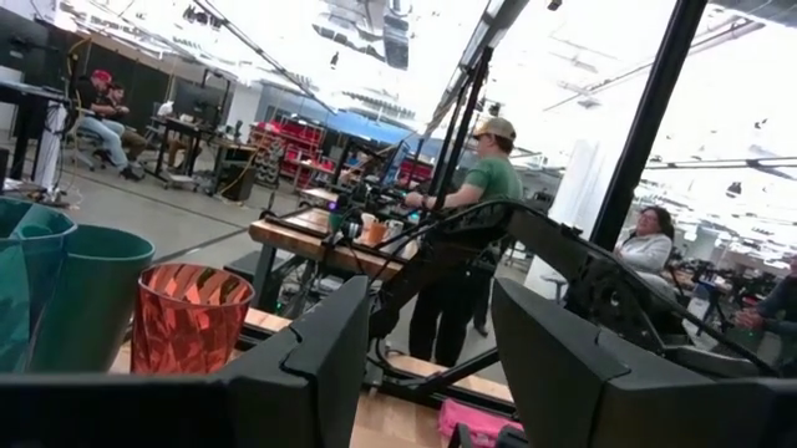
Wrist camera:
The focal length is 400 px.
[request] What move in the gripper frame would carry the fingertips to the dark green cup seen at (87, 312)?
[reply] Left 0.251 m, down 0.111 m, forward 0.168 m
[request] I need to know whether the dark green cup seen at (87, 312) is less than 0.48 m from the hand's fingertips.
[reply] Yes
